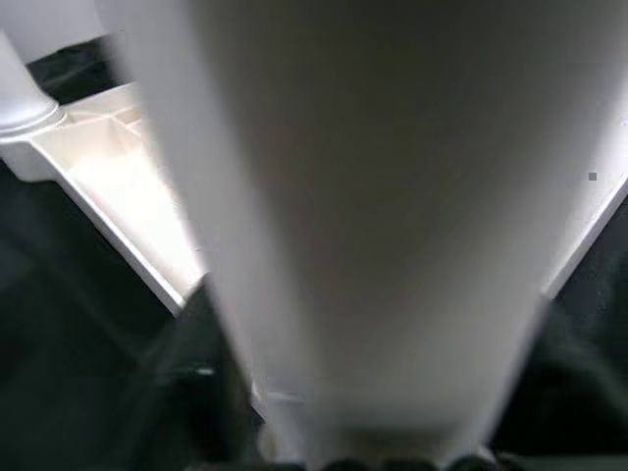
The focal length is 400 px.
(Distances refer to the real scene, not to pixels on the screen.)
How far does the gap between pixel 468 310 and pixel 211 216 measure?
0.146 feet

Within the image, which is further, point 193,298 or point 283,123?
point 193,298

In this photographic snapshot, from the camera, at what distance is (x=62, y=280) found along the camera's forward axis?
24.2cm

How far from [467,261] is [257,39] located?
0.041m

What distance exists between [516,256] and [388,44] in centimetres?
3.7

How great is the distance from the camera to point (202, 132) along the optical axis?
0.057 metres

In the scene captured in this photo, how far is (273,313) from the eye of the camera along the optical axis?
7.1 centimetres

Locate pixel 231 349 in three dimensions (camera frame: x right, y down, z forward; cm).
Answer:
(-1.5, 2.2, 7.2)

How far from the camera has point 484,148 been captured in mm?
49

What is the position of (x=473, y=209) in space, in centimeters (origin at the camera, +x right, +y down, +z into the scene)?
(2.1, -0.3, 5.4)

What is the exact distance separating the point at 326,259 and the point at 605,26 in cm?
4.2

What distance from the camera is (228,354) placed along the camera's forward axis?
7.1 centimetres

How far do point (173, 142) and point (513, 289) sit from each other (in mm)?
59

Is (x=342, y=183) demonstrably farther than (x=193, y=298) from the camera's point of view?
No

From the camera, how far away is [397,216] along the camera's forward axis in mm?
55

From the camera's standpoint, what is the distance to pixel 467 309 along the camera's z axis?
6.4 cm

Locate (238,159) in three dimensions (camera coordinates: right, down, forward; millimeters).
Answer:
(-11, -10, 56)

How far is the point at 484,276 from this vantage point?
0.199 feet

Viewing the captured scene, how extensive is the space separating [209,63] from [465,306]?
0.051m

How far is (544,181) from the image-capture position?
53mm
